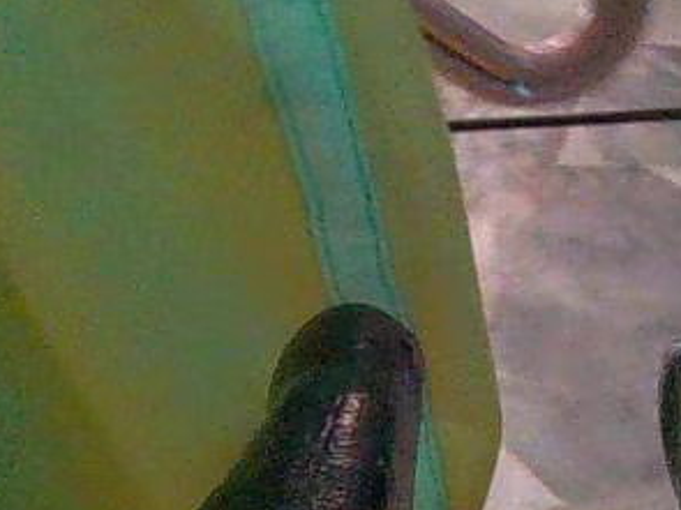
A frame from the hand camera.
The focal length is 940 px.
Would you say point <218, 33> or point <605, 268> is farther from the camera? Point <605, 268>.
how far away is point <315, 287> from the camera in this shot 115 millimeters.
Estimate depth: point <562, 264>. 1105 millimeters.
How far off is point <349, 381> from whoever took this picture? 82 millimeters.
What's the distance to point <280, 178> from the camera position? 111 millimeters.
